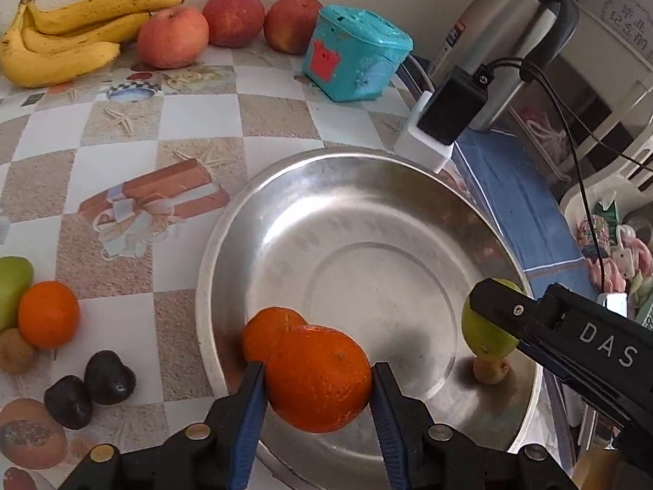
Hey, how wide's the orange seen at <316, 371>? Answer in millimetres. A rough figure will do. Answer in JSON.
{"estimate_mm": 36}
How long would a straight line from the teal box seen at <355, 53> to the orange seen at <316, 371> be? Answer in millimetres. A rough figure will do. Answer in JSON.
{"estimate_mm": 273}
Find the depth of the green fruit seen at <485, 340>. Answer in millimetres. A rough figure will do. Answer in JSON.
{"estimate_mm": 154}
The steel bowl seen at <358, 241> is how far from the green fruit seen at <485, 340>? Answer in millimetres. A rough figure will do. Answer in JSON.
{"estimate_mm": 111}
